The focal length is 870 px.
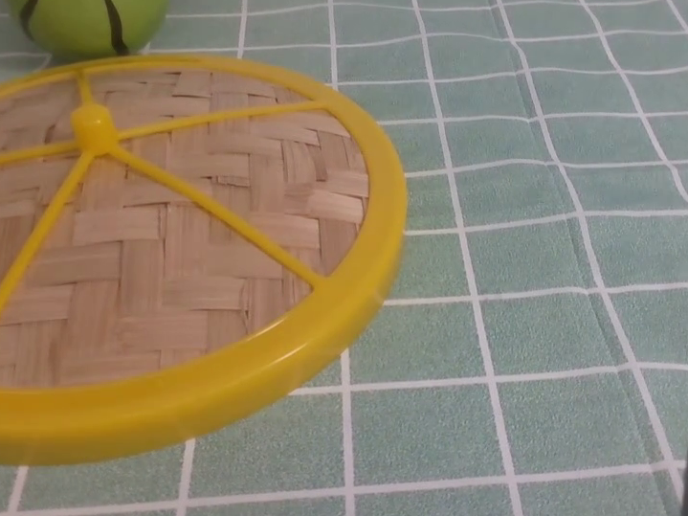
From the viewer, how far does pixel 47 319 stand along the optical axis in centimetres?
24.5

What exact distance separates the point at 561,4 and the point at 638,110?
9.6 centimetres

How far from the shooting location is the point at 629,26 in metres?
0.406

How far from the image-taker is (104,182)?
0.932 feet

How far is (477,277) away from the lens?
27.9cm

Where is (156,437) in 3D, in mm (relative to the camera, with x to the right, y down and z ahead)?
(-49, 47, 228)

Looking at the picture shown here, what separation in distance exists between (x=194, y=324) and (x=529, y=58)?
219 mm

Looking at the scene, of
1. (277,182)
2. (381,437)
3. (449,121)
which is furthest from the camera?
(449,121)

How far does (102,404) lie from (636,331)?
0.155 m

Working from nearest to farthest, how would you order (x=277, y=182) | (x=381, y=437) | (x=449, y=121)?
(x=381, y=437) < (x=277, y=182) < (x=449, y=121)

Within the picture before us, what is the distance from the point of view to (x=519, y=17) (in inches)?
16.37

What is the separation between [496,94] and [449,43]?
0.048m

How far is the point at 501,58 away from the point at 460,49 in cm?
2.1

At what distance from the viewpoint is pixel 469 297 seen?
10.72 inches

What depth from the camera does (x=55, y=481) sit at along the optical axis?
0.226m

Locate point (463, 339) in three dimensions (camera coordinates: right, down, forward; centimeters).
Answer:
(3.6, 2.5, 25.9)

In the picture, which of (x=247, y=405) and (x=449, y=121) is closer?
(x=247, y=405)

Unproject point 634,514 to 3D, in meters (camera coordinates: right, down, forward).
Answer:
(0.073, 0.064, 0.213)

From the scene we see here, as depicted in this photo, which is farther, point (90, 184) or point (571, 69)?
point (571, 69)

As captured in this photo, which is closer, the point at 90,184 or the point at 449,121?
the point at 90,184

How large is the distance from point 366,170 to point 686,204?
116 millimetres

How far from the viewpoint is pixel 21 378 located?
23.1 cm

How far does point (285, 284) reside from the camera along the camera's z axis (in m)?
0.253
